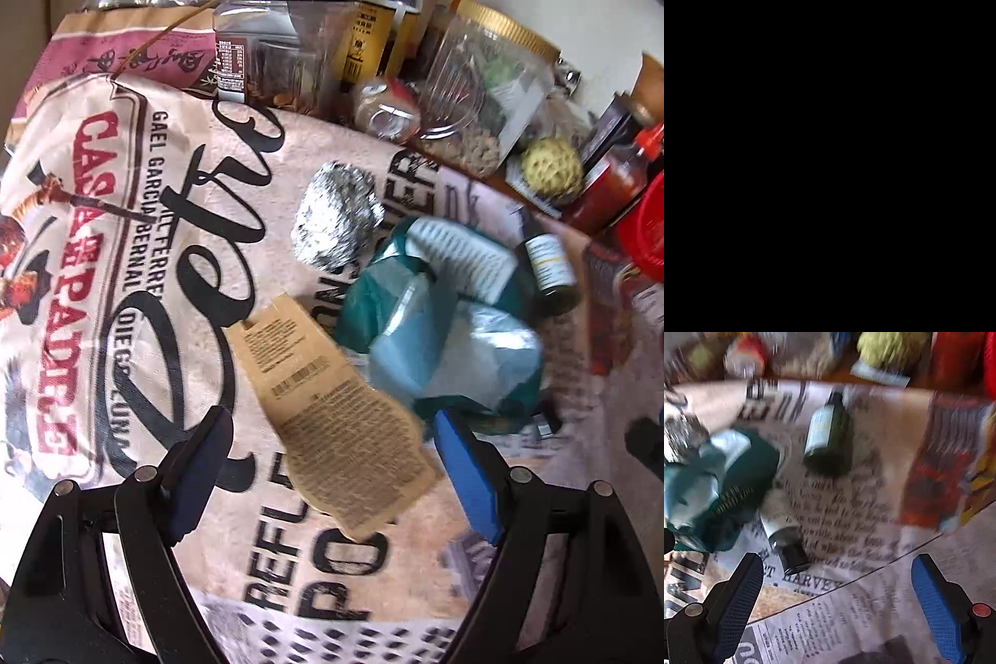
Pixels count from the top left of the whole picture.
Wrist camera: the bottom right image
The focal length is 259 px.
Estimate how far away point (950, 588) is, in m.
0.09
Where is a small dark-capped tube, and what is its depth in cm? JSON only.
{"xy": [784, 535], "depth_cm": 18.8}
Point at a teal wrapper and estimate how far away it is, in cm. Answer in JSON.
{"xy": [717, 485], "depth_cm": 17.8}
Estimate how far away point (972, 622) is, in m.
0.07
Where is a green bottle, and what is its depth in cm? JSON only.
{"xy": [828, 439], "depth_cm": 19.9}
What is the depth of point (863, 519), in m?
0.21
